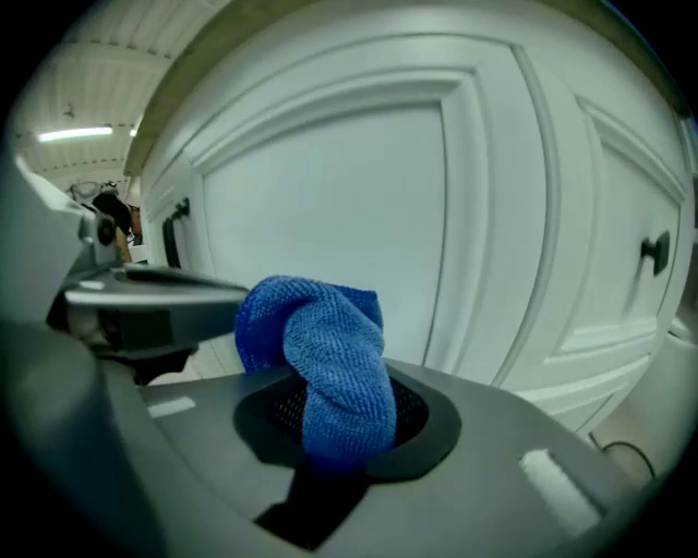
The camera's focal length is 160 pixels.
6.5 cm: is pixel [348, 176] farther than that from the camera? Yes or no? Yes
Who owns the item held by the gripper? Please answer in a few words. The photo cannot show that.
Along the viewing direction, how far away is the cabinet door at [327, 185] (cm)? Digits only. 8.7
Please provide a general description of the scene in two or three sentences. A wide-angle view shows a blue textured cloth held by a grey gripper in front of white panelled cabinetry with dark handles. A grey surface with a dark, angular recess lies beneath the cloth. In the background at the left, a bright elongated light is visible on a pale ceiling.
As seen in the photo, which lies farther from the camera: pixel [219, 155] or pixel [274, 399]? pixel [219, 155]
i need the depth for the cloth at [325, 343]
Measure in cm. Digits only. 6.7
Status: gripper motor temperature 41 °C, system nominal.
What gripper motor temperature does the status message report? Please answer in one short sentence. The reported gripper motor temperature is 41 °C.
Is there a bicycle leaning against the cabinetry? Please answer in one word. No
